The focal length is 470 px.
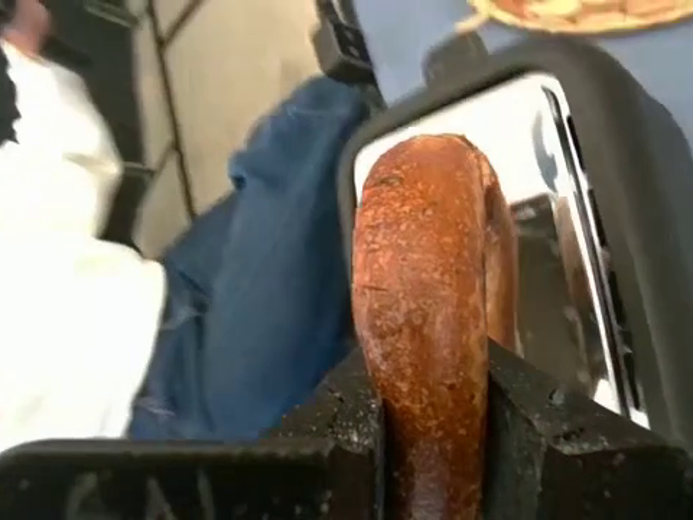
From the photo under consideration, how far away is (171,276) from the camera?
28.79 inches

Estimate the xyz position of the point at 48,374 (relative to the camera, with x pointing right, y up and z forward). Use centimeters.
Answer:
(-36.9, -14.3, 59.7)

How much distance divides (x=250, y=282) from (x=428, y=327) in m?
0.515

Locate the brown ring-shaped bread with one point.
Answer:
(426, 275)

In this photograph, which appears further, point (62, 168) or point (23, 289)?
point (62, 168)

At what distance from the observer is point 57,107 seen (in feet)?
2.204

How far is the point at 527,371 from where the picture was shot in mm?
76

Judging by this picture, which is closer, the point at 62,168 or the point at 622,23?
the point at 622,23

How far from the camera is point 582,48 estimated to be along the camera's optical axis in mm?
167

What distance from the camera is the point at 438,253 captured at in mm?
69

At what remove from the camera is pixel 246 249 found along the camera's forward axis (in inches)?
22.38

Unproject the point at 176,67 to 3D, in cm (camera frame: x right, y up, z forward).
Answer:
(-81.9, 93.5, 231.4)

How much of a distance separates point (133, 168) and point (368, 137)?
248.7 cm

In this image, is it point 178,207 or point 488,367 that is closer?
point 488,367

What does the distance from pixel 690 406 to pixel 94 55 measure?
9.515ft

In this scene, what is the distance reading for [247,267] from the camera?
568 mm

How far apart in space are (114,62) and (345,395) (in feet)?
9.571

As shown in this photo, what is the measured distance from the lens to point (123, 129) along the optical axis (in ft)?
7.955
